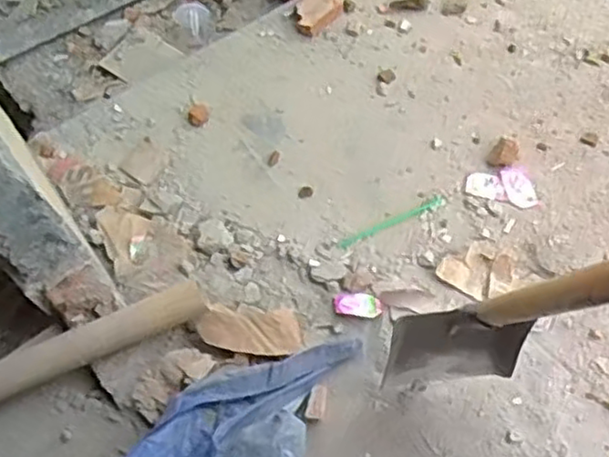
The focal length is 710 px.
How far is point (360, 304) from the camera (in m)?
1.463
